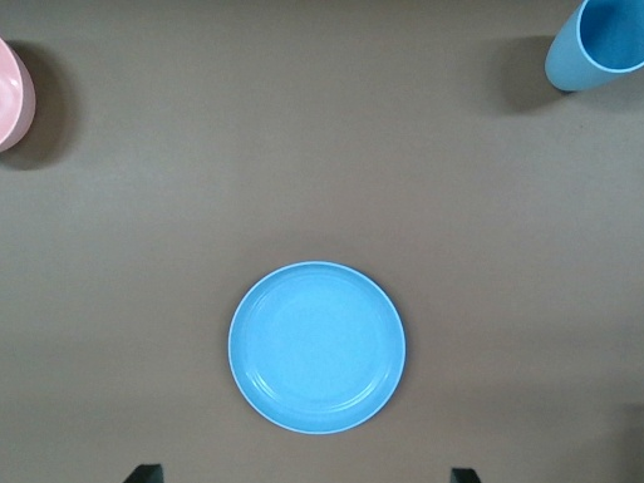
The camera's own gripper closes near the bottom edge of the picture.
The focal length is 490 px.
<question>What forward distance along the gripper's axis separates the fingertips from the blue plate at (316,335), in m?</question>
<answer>0.401 m</answer>
